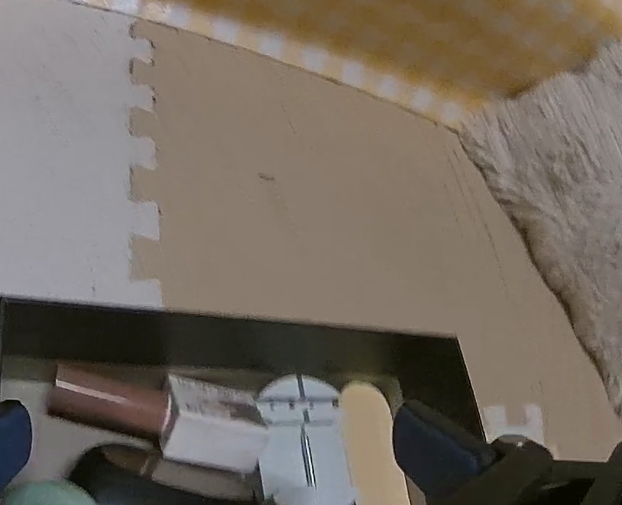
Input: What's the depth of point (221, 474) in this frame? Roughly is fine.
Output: around 21 centimetres
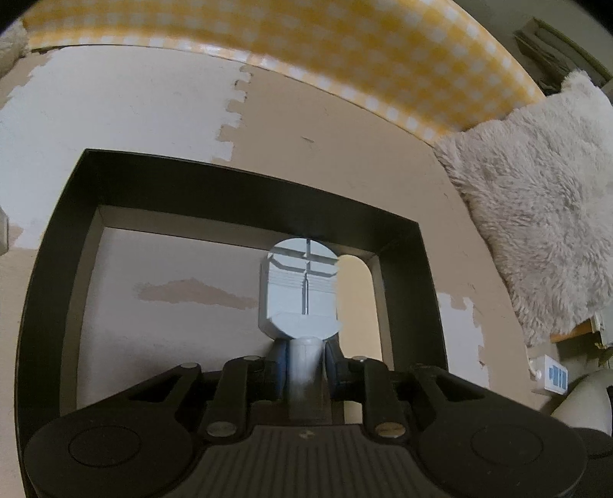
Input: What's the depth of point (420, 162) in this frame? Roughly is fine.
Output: around 37 centimetres
